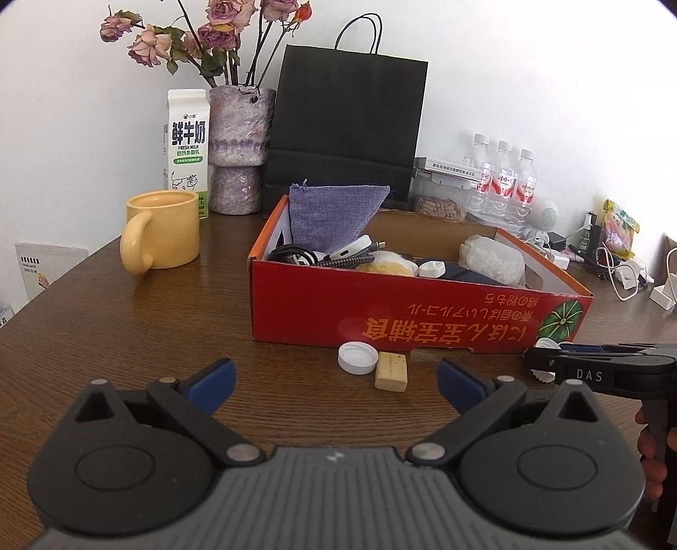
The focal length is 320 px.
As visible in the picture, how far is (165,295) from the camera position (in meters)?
0.288

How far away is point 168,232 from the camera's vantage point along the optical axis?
12.51 inches

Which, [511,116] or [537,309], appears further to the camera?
[511,116]

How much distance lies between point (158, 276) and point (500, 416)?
0.353 metres

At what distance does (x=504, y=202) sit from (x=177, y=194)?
627mm

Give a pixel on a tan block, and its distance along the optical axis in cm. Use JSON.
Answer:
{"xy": [392, 371], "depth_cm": 21.7}

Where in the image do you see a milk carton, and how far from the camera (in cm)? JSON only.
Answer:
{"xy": [186, 152], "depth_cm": 45.2}

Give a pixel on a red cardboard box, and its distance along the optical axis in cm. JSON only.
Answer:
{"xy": [423, 313], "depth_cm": 23.6}

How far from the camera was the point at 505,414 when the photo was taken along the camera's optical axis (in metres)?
0.071

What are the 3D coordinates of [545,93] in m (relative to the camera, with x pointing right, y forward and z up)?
(0.500, 0.531, 0.453)

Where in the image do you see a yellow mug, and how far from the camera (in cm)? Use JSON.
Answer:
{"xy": [163, 231], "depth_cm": 31.3}

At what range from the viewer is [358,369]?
223 millimetres

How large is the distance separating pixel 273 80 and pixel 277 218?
0.413m

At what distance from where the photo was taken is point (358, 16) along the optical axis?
47.9cm

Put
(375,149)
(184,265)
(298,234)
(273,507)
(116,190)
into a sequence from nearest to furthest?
1. (273,507)
2. (184,265)
3. (298,234)
4. (375,149)
5. (116,190)

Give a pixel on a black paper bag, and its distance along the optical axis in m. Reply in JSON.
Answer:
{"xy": [347, 127], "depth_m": 0.495}

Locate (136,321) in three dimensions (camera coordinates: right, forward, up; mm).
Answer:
(-179, 241, -35)

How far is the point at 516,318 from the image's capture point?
245 mm

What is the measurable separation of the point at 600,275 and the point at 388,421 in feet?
2.363

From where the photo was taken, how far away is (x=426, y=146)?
0.605 m

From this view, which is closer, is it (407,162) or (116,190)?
(407,162)

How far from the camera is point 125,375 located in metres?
0.184
